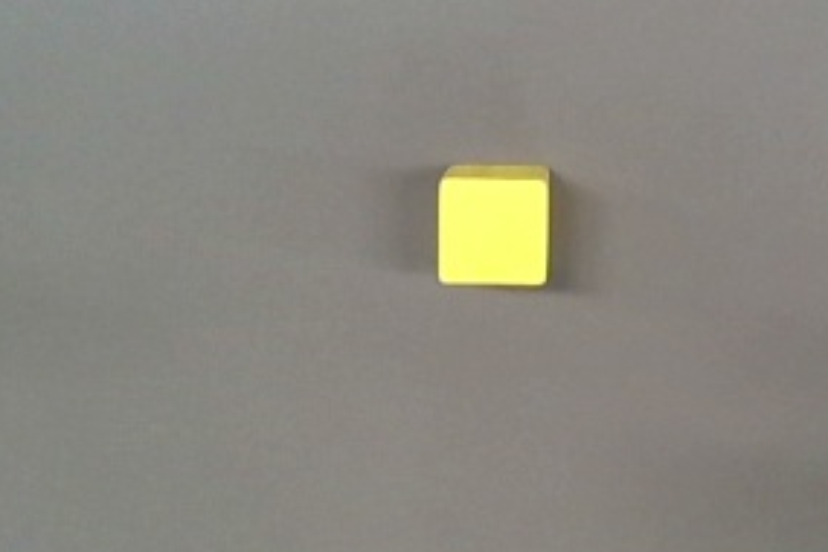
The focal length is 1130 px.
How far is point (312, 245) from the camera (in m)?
0.57
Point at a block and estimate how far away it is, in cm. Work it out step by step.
Location: (498, 228)
Edge pixels: (437, 226), (553, 226)
Span in the image = 553 - 437 = 116 px
Real span ~ 5.3 cm
Distance from the camera = focal length * real span / span in the image = 1130 * 5.3 / 116 = 51.6 cm
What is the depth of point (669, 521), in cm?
58.9
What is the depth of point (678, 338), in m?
0.57
